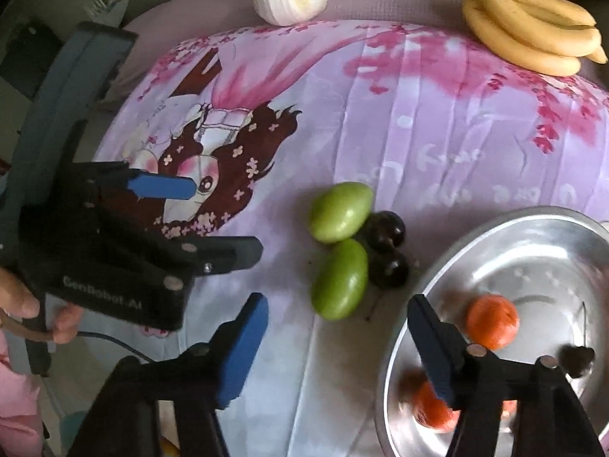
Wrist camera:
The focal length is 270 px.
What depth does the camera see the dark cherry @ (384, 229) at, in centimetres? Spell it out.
Eighteen centimetres.
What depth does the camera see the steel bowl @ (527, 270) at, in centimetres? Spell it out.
Sixteen centimetres.
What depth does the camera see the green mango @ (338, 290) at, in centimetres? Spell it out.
Seventeen centimetres.
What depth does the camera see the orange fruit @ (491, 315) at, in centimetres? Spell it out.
Fourteen centimetres.
